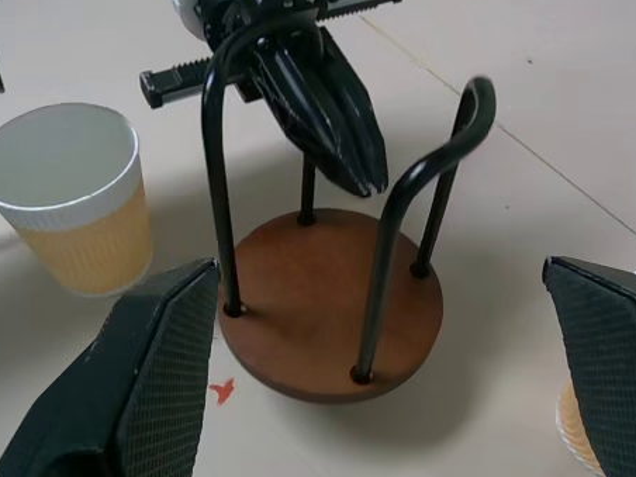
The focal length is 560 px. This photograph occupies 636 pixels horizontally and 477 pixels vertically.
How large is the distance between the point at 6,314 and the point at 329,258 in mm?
181

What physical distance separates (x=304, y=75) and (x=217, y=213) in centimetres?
6.2

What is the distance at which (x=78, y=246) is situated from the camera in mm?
269

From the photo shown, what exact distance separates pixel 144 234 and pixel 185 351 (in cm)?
22.6

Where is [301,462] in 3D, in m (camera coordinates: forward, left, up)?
(0.257, 0.007, -0.103)

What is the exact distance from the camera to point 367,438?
0.265m

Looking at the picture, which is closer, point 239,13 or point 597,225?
point 239,13

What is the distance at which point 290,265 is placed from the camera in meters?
0.264

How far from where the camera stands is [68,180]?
0.306 meters

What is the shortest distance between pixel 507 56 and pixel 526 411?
1.015ft

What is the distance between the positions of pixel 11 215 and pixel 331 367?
0.158m

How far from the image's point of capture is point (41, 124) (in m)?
0.278

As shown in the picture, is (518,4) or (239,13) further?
(518,4)

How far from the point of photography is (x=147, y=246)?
30.7cm

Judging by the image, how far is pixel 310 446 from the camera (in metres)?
0.261

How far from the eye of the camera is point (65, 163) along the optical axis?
298 millimetres

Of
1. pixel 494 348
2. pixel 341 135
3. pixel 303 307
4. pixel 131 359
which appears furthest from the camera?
pixel 494 348

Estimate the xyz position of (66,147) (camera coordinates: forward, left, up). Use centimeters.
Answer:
(29.3, 13.3, 4.9)

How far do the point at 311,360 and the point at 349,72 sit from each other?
0.118 meters

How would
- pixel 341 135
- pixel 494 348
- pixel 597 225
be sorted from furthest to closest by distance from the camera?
pixel 597 225 → pixel 494 348 → pixel 341 135

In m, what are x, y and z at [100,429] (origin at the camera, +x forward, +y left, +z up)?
(0.059, 0.023, -0.020)

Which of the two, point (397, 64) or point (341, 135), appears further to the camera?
point (397, 64)

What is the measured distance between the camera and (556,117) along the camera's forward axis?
0.418 m
